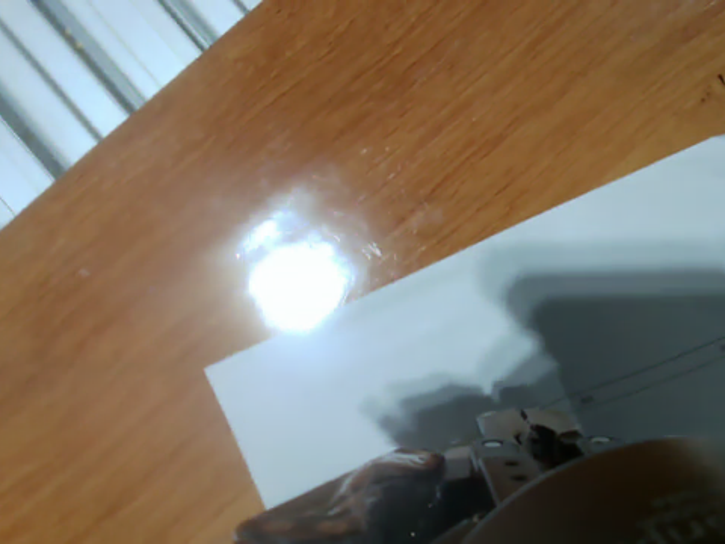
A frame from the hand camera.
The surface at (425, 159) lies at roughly 12.3 inches from the camera.
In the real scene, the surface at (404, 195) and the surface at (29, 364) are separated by 7.4 inches, point to point.
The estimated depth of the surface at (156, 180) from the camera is 12.6 inches.
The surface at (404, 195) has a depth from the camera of 12.4 inches.
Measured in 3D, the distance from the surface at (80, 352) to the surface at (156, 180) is 3.4 inches.
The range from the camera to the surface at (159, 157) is 12.6 inches.
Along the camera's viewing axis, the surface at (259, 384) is 12.5 inches out.
